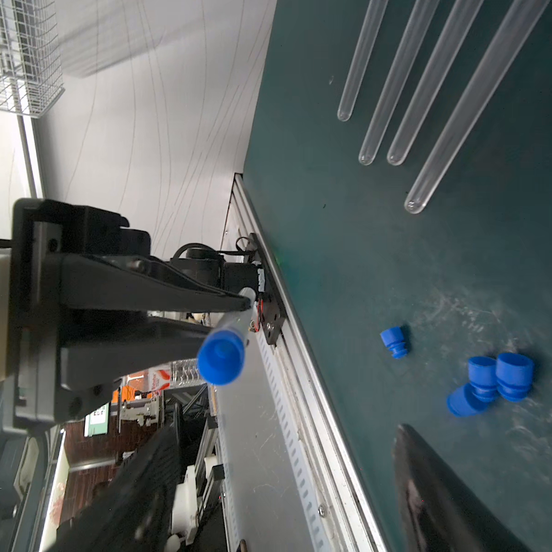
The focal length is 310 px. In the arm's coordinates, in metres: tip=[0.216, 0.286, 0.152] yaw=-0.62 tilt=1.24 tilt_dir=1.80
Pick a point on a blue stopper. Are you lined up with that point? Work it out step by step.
Blue stopper: pixel (221, 351)
Spot straight below the gripper: (547, 407)
Gap right in the picture ≈ -0.007 m
Gap up in the picture ≈ 0.026 m
Picture right, in the arm's axes = (cos(yaw), sin(yaw)) = (cos(-0.62), sin(-0.62)) = (0.814, -0.581)
Picture up, in the arm's axes = (-sin(yaw), cos(yaw)) = (0.581, 0.814)
Move = gap right · picture right + gap up · picture up = -0.007 · (0.814, -0.581) + 0.026 · (0.581, 0.814) = (0.009, 0.025) m
Goal = tip + move = (0.216, 0.286) + (0.009, 0.025) = (0.225, 0.311) m
Length of the move = √(0.009² + 0.025²) = 0.027 m
Lined up (within 0.02 m)? 0.027 ≥ 0.02, so no
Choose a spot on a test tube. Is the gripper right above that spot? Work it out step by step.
Test tube: pixel (470, 106)
Spot straight below the gripper: (547, 407)
Gap right in the picture ≈ -0.014 m
Gap up in the picture ≈ 0.167 m
Picture right, in the arm's axes = (cos(yaw), sin(yaw)) = (cos(-0.62), sin(-0.62)) = (0.814, -0.581)
Picture up, in the arm's axes = (-sin(yaw), cos(yaw)) = (0.581, 0.814)
Move = gap right · picture right + gap up · picture up = -0.014 · (0.814, -0.581) + 0.167 · (0.581, 0.814) = (0.086, 0.144) m
Goal = tip + move = (0.216, 0.286) + (0.086, 0.144) = (0.302, 0.430) m
Length of the move = √(0.086² + 0.144²) = 0.168 m
Lined up (within 0.02 m)? 0.168 ≥ 0.02, so no
